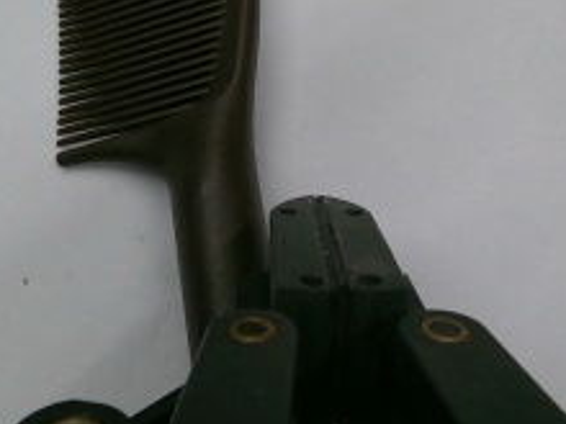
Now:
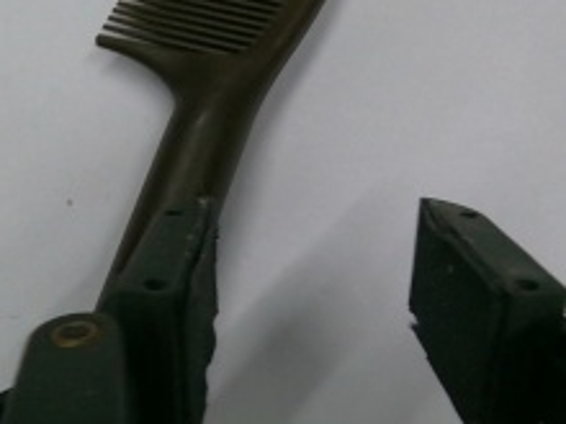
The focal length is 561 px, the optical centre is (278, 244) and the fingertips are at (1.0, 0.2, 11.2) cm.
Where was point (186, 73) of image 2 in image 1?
[164, 144]
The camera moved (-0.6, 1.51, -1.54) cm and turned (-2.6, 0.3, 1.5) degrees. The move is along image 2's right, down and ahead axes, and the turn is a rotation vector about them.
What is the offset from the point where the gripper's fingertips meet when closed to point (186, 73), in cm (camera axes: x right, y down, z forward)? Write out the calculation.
Match in image 1: (164, 144)
Lens distortion: small
With the camera's turn undone = (164, 144) rotated by (2.6, -0.3, -1.5) degrees = (157, 120)
Shift in y = 120 - 73 = 47 px
Pixels from centre = 120 - 244 = -124 px
Depth = (focal length · move down - pixels from centre · move ahead) / shift = (561 · 1.51 - (-124) · (-1.54)) / 47 = (847.11 - 190.96) / 47 = 656.15 / 47 = 14.0 cm
Right of the camera = (x - centre x) · depth / focal length = (186 - 278) · 14.0 / 561 = -2.3 cm
Down from the camera = (y - centre y) · depth / focal length = (73 - 244) · 14.0 / 561 = -4.3 cm
From the fingertips = (right, down, depth) - fingertips = (-2.3, -4.3, 14.0) - (1.0, 0.2, 11.2) = (-3.3, -4.5, 2.8) cm
Between the fingers? no
